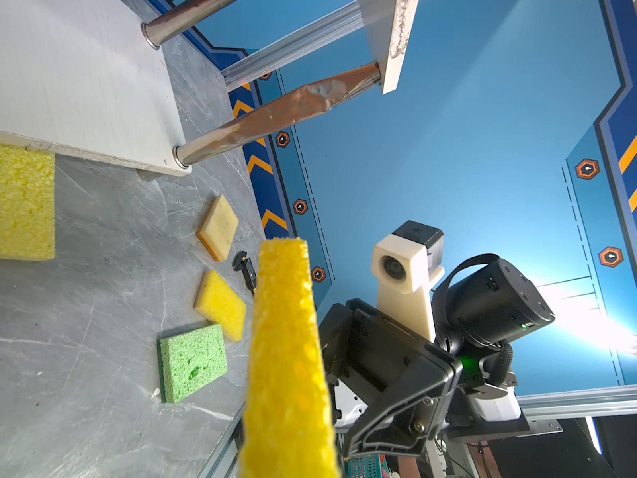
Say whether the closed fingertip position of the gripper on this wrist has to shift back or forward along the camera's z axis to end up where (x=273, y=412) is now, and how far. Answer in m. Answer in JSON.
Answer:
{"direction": "back", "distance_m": 0.038}

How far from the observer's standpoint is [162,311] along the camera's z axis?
337 mm

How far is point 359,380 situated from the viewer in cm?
24.3

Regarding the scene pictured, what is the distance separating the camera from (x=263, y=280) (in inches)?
3.16

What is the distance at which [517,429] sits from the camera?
43.2 centimetres

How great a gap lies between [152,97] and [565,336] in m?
0.989

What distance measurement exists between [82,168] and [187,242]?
172mm

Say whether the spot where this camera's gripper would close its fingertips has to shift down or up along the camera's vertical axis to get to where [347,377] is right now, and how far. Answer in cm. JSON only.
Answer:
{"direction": "down", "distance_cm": 6.9}

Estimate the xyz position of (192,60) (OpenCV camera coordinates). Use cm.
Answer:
(-28.8, -37.9, 57.4)

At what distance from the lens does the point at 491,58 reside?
0.694 m

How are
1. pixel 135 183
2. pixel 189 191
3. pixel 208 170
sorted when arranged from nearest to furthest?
pixel 135 183, pixel 189 191, pixel 208 170

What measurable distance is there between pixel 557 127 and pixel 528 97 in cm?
9.2

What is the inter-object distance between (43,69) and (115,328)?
234mm

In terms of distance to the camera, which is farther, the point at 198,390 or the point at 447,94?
the point at 447,94

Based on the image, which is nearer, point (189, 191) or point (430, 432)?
point (430, 432)

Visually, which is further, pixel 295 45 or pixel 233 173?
pixel 295 45

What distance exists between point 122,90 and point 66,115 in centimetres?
8.5

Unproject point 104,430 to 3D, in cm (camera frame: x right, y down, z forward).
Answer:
(-20.6, 17.3, 24.0)

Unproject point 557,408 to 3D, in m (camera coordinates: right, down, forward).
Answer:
(0.583, 0.390, 0.733)

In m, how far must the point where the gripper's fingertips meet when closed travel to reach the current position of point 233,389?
0.426

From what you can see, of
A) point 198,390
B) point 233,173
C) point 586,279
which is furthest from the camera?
point 586,279

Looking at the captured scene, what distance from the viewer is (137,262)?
317mm

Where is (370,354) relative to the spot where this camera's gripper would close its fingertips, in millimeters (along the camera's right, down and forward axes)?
(54, 44, 144)

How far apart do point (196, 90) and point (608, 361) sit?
1.126 m

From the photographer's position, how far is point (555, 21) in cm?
66.8

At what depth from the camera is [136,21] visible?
1.053ft

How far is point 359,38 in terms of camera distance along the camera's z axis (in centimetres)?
73.6
